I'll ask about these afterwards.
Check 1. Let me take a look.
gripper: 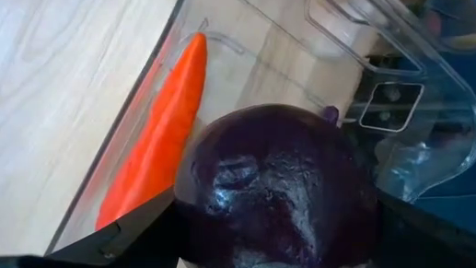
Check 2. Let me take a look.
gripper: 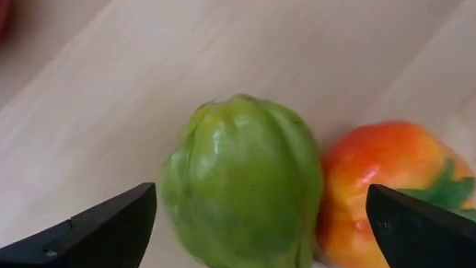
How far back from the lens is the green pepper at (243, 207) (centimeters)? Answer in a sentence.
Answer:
The z-distance from the camera to the green pepper at (243, 207) is 10.9 cm.
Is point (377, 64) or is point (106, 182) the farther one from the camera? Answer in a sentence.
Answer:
Measured from the camera, the farther of point (377, 64) and point (106, 182) is point (377, 64).
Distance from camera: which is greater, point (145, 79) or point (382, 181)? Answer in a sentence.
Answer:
Of point (145, 79) and point (382, 181), the one sitting further away is point (145, 79).
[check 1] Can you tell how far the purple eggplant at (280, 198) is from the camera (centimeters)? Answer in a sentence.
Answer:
From where the picture was taken, the purple eggplant at (280, 198) is about 7.2 cm away.
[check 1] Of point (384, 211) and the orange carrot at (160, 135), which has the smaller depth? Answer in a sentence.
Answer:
Of the two, point (384, 211) and the orange carrot at (160, 135), the one nearest the camera is point (384, 211).
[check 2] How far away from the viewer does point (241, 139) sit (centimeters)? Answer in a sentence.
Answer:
From the lens, point (241, 139) is about 11.1 cm away.
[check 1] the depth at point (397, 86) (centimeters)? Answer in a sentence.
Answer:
The depth of point (397, 86) is 23.6 cm.
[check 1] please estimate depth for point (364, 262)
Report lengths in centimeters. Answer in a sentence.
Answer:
Along the camera's viewing axis, point (364, 262) is 8.0 cm out.
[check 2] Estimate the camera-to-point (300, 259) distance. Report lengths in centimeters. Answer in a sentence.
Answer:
The z-distance from the camera to point (300, 259) is 13.4 cm.
